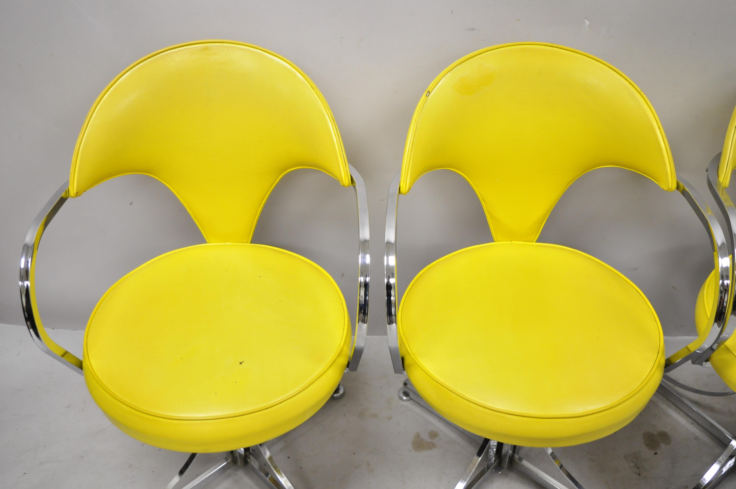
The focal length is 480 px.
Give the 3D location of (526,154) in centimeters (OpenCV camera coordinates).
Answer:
(41, -23, 124)

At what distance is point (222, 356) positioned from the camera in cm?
95

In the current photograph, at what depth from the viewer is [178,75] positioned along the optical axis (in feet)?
3.78

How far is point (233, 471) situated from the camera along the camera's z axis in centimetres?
133

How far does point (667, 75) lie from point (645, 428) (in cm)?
101

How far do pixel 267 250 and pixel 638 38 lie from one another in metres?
1.12

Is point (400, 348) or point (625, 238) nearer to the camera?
point (400, 348)

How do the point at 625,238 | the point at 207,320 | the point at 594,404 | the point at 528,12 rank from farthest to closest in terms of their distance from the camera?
the point at 625,238 → the point at 528,12 → the point at 207,320 → the point at 594,404

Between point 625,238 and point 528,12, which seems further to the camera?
point 625,238

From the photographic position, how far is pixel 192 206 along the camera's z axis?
4.25 feet

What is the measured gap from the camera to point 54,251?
1646 millimetres

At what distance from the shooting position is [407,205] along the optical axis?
1.52 m

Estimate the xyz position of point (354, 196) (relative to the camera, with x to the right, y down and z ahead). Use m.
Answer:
(-0.04, -0.15, 1.50)

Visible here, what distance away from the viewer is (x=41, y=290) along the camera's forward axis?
5.65 feet

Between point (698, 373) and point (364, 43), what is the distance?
1.52 metres

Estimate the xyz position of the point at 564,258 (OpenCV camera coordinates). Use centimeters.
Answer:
(51, 4, 125)

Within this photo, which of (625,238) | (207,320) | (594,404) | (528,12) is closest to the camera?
(594,404)

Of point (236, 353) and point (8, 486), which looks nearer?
point (236, 353)

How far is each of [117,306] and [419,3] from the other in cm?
104

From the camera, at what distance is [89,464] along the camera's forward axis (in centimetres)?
134

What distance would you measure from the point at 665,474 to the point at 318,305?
1.06 metres

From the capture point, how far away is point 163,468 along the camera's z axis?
1334 millimetres

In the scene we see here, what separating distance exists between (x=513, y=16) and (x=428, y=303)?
78cm
